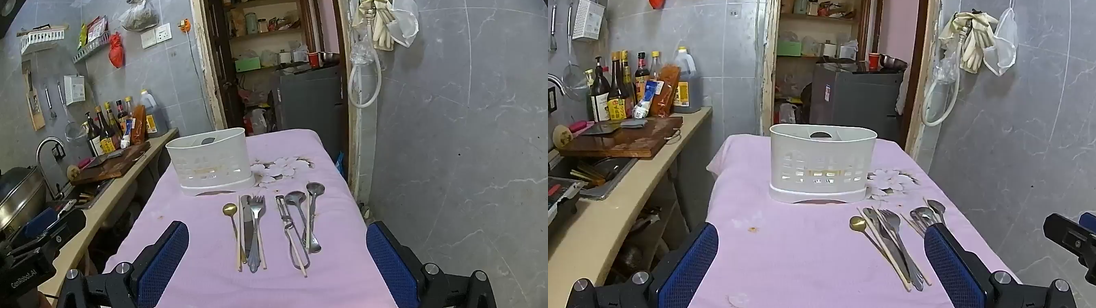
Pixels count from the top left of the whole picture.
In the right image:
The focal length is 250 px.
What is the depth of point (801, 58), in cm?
207.4
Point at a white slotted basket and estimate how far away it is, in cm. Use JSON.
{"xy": [823, 166], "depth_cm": 41.9}
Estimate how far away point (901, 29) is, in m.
1.55
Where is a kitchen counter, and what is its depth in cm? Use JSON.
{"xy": [622, 207], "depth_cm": 33.7}
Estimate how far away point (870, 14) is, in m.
1.95
